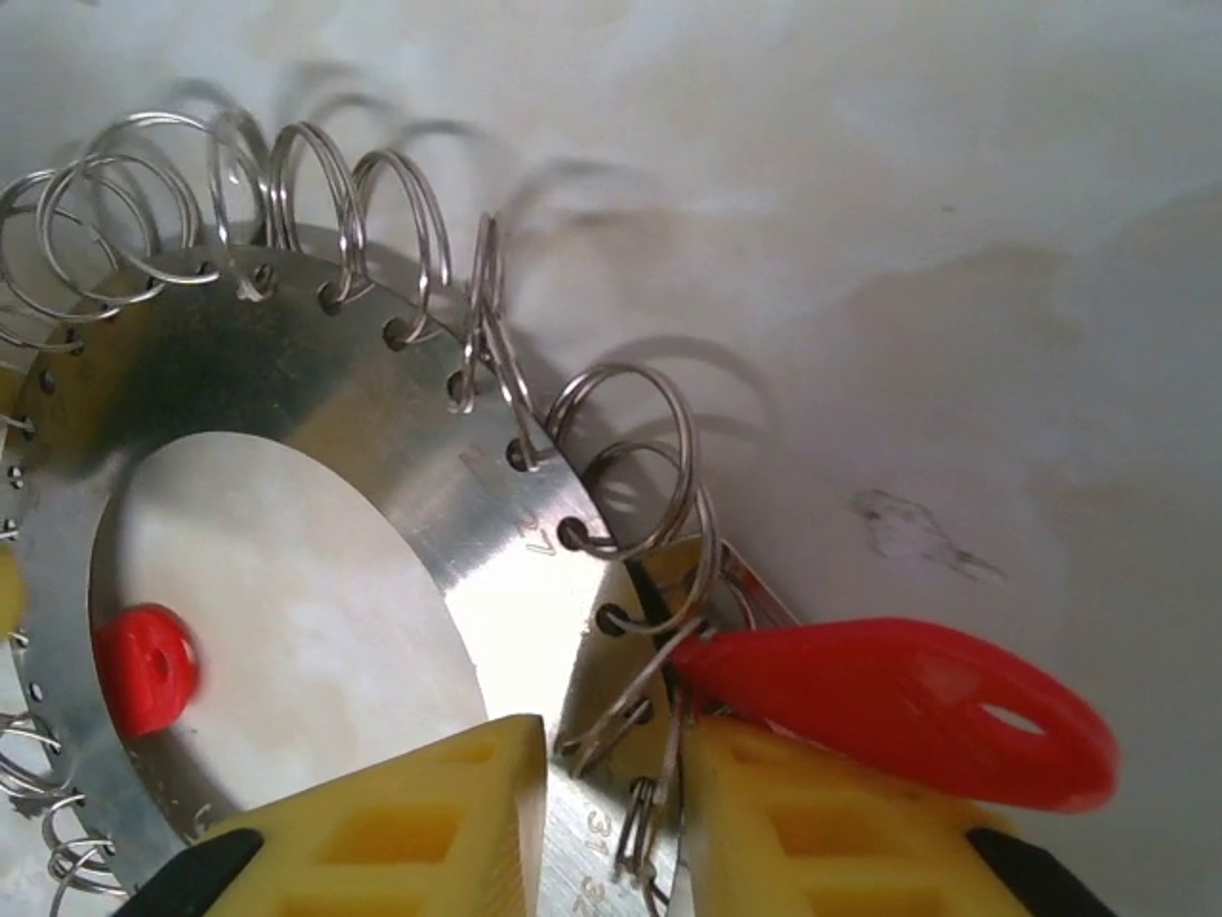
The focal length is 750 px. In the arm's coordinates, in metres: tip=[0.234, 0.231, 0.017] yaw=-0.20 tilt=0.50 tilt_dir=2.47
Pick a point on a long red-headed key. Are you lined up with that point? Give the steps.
Long red-headed key: pixel (898, 698)
Going straight down, the gripper lands at: (623, 742)
Offset right in the image ~ 0.032 m
Offset up in the image ~ 0.018 m
Image right, in the arm's axes = (cos(yaw), sin(yaw)) = (cos(-0.20), sin(-0.20)) = (0.980, -0.199)
Image up, in the arm's axes = (-sin(yaw), cos(yaw)) = (0.199, 0.980)
Move = offset right * image right + offset up * image up = 0.032 * (0.980, -0.199) + 0.018 * (0.199, 0.980) = (0.035, 0.011) m
New position = tip + move = (0.234, 0.231) + (0.035, 0.011) = (0.269, 0.242) m
Length of the move = sqrt(0.035**2 + 0.011**2) = 0.037 m
Lined up (within 0.02 m)? 0.037 >= 0.02, so no
